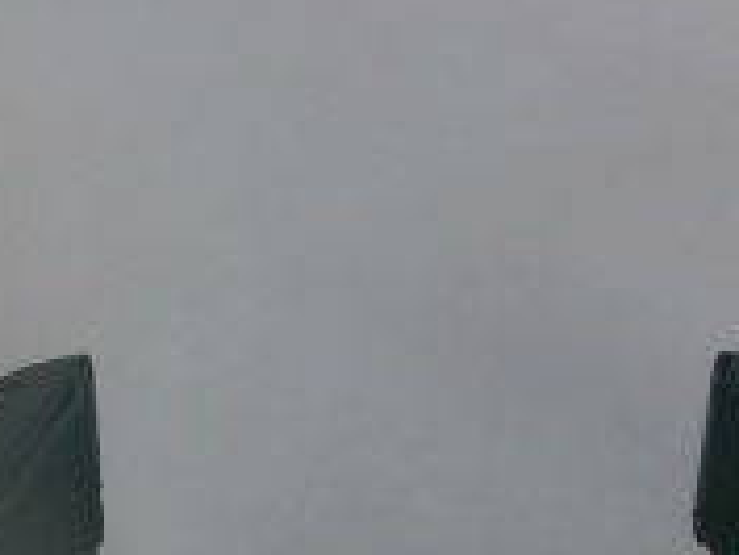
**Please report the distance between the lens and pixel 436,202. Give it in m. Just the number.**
0.220

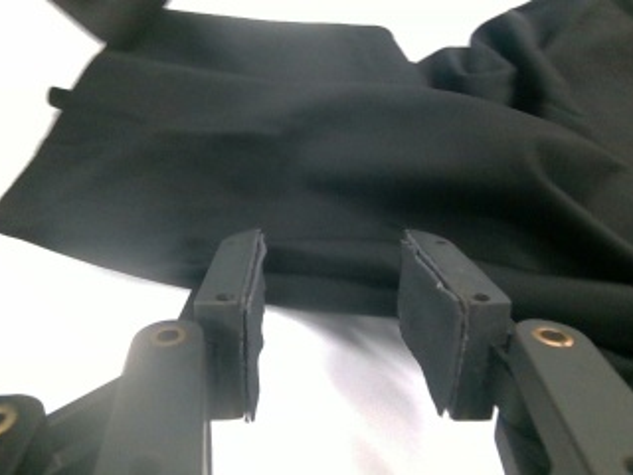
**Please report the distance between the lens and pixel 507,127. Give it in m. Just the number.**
0.153

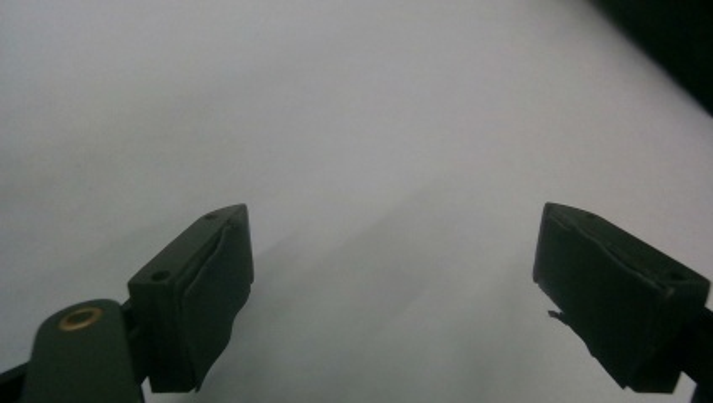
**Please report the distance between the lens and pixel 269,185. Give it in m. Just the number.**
0.132

